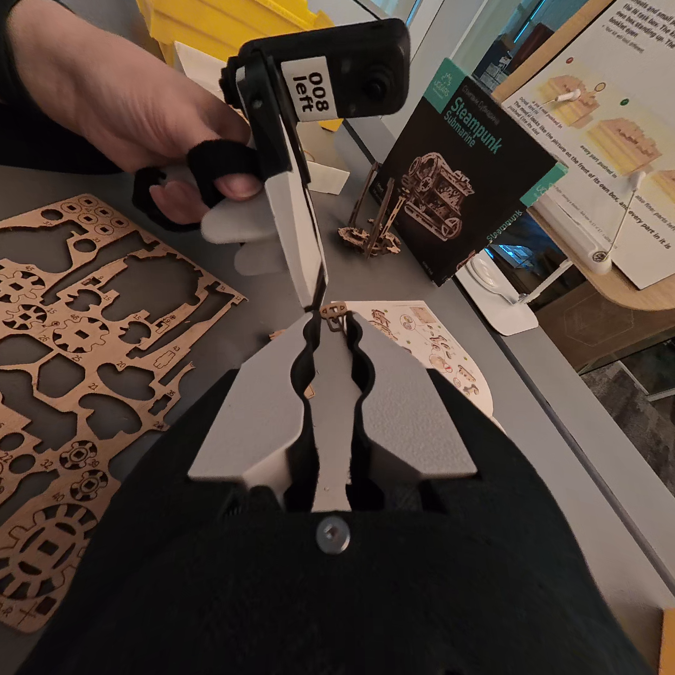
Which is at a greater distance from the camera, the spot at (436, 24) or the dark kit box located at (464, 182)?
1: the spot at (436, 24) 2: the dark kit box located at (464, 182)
1

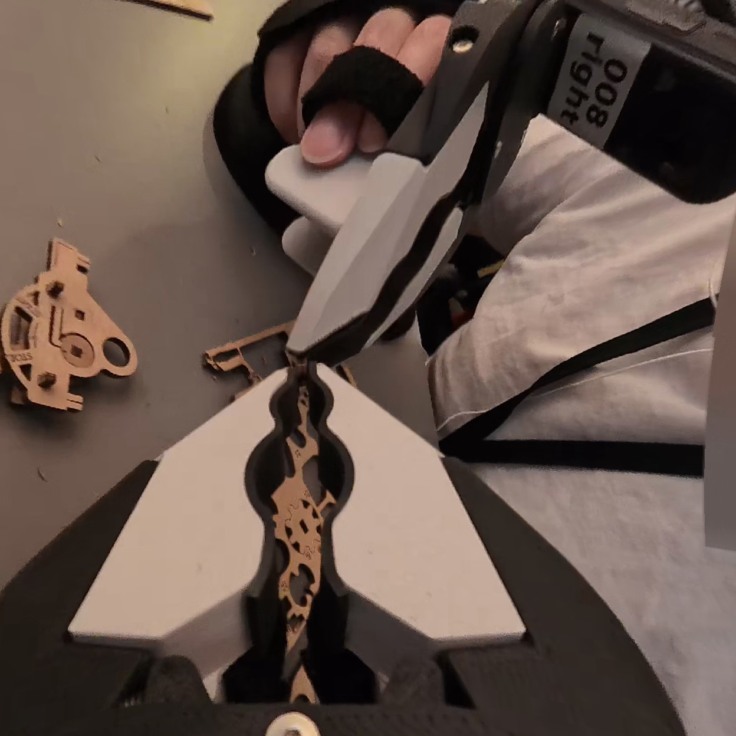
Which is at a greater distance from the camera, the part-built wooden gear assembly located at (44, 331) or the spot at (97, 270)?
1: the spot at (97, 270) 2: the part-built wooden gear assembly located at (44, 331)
1

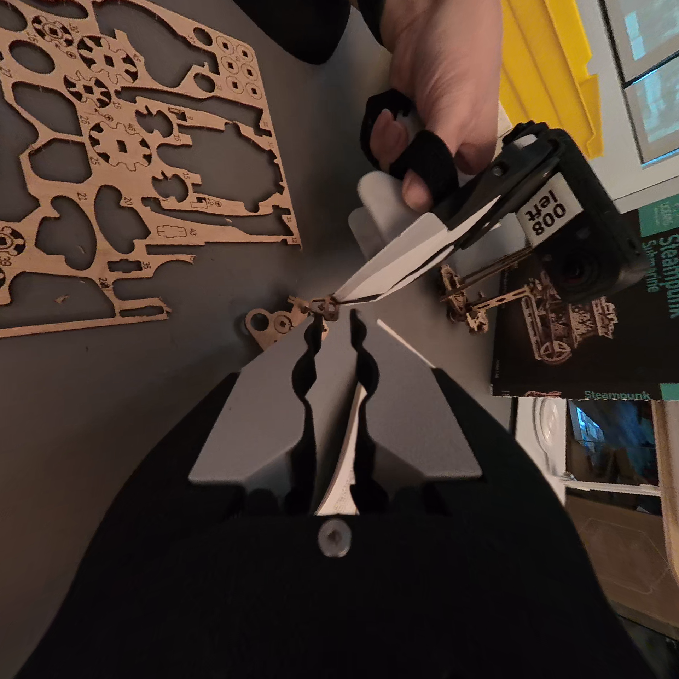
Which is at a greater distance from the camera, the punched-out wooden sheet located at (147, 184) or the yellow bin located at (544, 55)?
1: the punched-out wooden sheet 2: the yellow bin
2

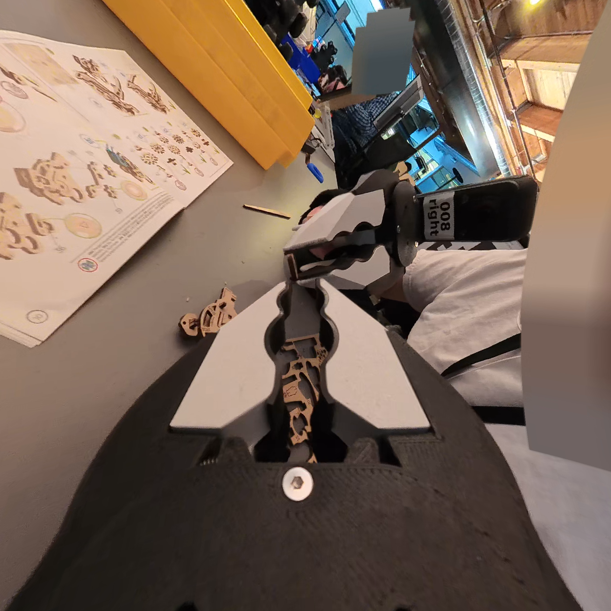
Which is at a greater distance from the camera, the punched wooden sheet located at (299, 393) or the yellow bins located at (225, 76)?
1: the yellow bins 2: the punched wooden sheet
1

